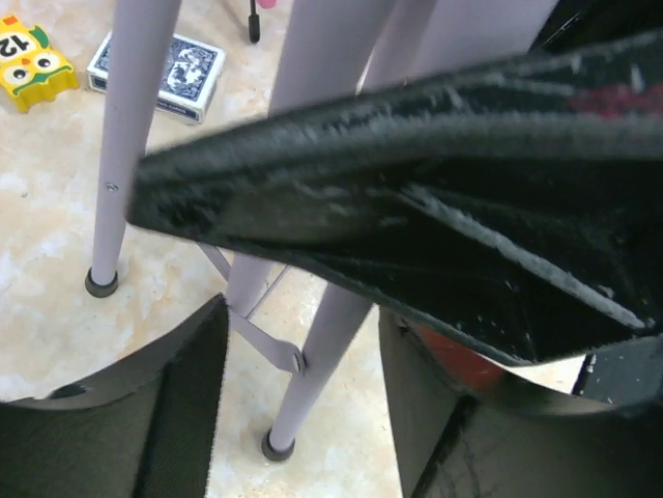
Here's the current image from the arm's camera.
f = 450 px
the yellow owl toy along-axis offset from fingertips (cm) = 23.3
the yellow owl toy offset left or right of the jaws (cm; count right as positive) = -21.2
